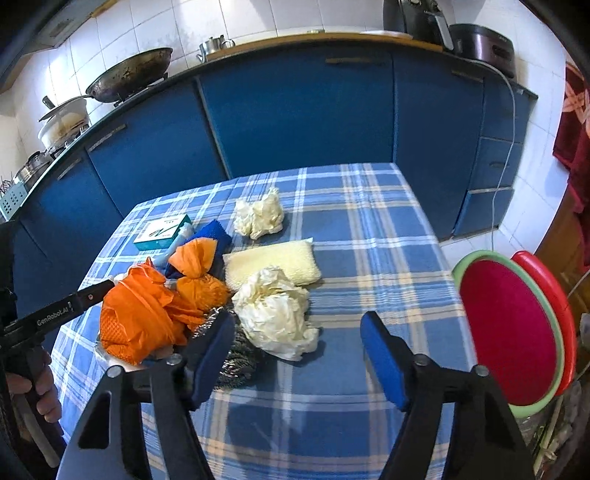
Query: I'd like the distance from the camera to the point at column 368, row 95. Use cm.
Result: approx. 43.5 cm
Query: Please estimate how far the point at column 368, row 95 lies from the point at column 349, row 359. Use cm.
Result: approx. 56.8 cm
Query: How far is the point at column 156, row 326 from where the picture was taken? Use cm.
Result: approx. 14.3 cm
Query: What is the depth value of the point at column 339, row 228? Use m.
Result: approx. 0.250 m
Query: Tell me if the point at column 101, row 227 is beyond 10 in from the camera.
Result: yes
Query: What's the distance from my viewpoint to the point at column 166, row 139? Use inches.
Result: approx. 17.3 in
